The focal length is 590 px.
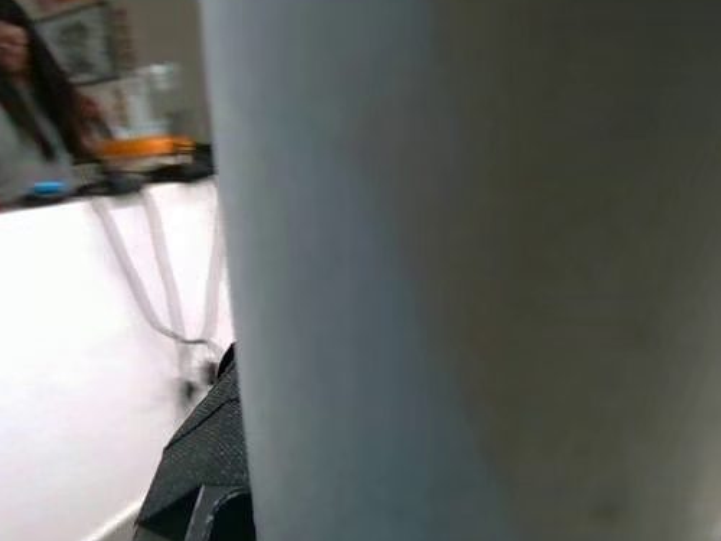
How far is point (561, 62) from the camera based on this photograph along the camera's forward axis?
0.04m

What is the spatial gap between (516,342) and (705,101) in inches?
0.89

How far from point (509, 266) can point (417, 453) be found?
2.0 cm

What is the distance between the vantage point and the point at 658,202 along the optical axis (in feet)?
0.14

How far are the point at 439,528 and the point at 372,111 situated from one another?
40 millimetres

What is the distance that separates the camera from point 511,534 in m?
0.06

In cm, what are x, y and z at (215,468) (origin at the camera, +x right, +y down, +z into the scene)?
(-1.7, 2.3, 6.9)

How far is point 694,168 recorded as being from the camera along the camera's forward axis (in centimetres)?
4.3

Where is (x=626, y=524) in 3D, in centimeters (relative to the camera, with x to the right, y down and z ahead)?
(2.5, 2.4, 5.7)

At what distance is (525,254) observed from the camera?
0.148 ft

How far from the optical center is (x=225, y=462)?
0.227 ft

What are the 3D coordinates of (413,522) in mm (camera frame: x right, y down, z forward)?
(5, 24, 57)

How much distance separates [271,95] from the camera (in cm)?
4.8

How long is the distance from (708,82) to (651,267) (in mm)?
14

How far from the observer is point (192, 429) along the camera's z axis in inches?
3.00

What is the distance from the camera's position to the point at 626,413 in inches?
2.00
